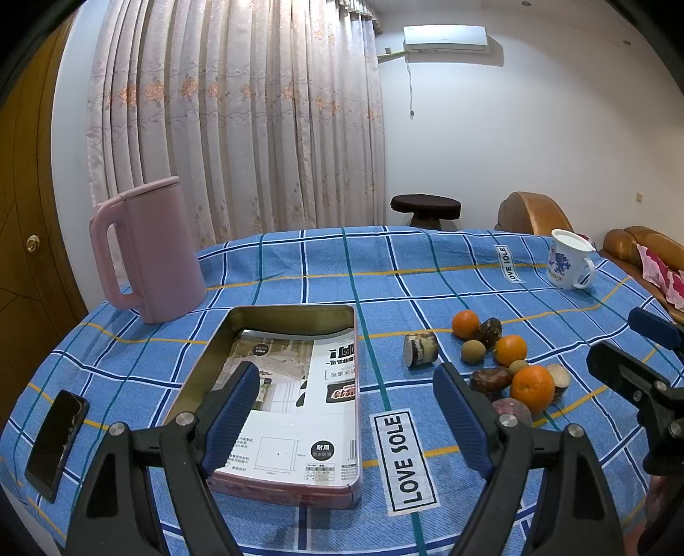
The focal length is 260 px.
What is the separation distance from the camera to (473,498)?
5.14 inches

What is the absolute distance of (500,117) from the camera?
176.1 centimetres

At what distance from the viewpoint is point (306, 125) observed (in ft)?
4.42

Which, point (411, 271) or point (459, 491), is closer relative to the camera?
point (459, 491)

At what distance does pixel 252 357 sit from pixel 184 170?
97.1cm

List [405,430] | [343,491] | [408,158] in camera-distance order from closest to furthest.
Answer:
[343,491], [405,430], [408,158]

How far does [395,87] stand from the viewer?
2.00 metres

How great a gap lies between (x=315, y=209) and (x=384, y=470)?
66.63 inches

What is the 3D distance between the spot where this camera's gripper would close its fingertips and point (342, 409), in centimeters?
11.3

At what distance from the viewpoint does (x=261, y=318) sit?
0.31 m

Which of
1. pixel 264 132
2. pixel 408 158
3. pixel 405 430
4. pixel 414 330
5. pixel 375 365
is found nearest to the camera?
pixel 405 430

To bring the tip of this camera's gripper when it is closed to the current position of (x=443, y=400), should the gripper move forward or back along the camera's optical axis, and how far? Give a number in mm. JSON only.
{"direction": "back", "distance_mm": 32}

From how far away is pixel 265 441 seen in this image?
0.626 ft

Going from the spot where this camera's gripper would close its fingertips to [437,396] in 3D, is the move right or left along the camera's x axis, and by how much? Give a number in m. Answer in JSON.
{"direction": "right", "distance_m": 0.042}

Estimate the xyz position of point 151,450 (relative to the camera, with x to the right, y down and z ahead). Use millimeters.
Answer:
(-61, 49, 55)

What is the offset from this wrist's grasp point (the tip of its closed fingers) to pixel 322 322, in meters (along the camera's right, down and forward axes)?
(-0.024, -0.004, 0.167)

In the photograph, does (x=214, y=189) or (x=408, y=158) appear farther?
(x=408, y=158)

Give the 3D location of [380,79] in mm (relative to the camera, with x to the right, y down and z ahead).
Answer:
(362, -2151, 1961)

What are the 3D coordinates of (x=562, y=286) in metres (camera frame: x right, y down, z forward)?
(0.435, -0.016, 0.390)

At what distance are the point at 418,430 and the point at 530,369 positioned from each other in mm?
119

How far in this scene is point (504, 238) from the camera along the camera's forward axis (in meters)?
0.47

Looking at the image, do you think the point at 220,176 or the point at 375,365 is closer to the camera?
the point at 375,365

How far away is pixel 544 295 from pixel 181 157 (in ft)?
4.07

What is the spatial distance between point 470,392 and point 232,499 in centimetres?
18.5

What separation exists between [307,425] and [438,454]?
114mm

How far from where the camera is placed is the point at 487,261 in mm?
448

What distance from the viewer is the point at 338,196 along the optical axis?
1927 millimetres
